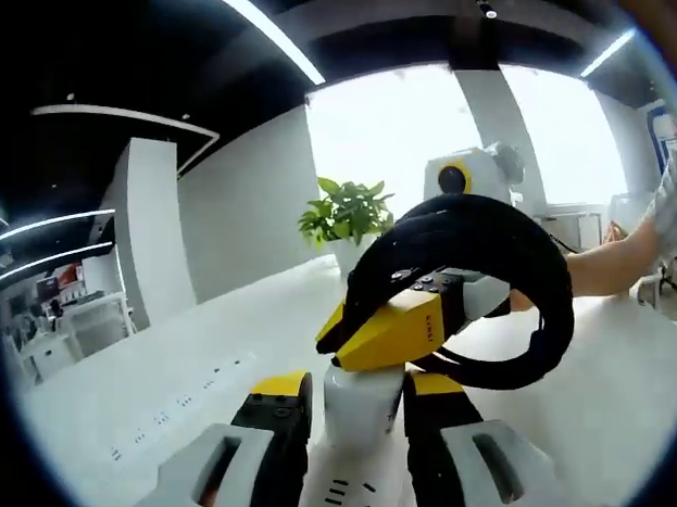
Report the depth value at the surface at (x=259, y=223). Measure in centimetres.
257
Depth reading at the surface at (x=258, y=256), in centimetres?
264
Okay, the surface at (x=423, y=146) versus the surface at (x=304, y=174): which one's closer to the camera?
surface at (x=423, y=146)
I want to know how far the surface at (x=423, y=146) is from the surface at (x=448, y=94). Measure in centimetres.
71
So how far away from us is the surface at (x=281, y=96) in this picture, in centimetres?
222
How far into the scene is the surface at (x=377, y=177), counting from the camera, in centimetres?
218
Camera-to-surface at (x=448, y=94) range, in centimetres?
177
